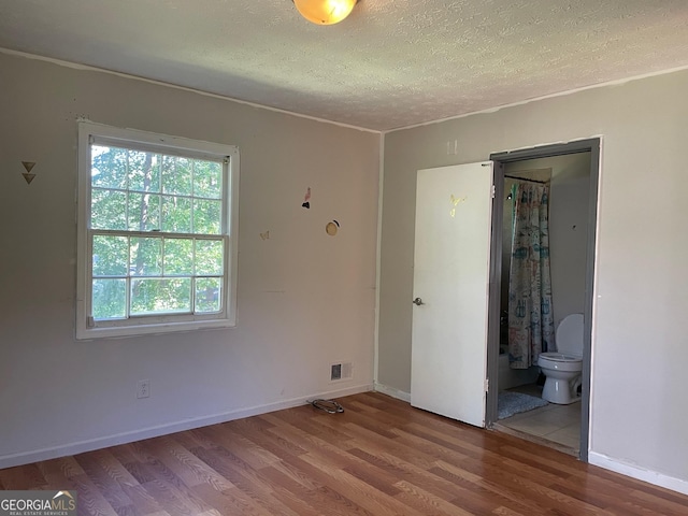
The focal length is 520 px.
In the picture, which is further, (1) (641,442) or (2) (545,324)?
(2) (545,324)

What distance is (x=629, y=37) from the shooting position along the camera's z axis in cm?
252

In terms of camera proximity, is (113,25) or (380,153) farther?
(380,153)

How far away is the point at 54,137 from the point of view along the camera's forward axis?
10.2 ft

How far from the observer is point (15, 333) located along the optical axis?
118 inches

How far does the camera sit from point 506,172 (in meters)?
5.08

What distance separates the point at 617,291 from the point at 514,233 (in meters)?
1.92

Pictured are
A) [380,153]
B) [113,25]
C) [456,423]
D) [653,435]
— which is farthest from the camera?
[380,153]

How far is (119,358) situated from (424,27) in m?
2.68

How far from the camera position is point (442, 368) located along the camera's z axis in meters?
4.14

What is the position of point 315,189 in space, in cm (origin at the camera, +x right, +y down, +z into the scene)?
(-24, -57, 430)

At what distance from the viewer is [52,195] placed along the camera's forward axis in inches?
122

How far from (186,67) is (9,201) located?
1279 millimetres

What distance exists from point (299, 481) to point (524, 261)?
317 centimetres

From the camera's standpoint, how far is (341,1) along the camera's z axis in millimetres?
2104

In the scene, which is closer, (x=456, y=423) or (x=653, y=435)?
(x=653, y=435)

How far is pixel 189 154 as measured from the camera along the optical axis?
3648 mm

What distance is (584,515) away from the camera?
2.62 m

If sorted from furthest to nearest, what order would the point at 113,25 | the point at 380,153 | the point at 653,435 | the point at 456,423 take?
the point at 380,153
the point at 456,423
the point at 653,435
the point at 113,25

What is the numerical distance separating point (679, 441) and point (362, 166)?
3062 mm

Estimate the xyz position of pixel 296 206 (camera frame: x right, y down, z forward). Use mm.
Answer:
(-386, -412, 4180)

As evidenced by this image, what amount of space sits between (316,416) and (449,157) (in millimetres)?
2316

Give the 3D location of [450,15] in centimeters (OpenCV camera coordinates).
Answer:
(48, -109, 233)
